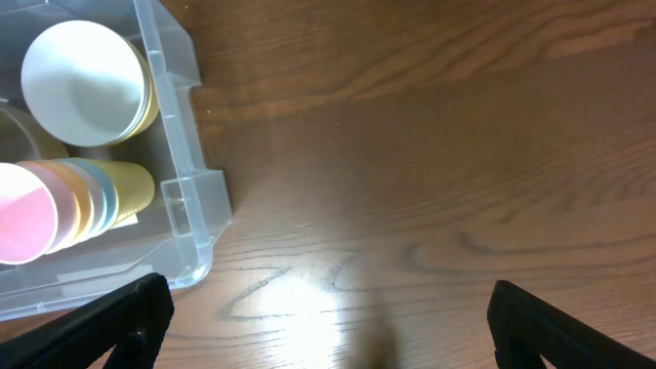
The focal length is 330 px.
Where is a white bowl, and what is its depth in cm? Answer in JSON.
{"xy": [83, 78], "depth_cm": 34.2}
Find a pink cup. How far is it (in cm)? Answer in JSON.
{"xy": [28, 209], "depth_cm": 24.2}
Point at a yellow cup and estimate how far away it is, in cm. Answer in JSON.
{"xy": [128, 174], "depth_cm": 34.6}
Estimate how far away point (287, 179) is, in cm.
40.0
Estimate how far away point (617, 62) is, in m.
0.373
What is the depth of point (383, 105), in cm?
38.6
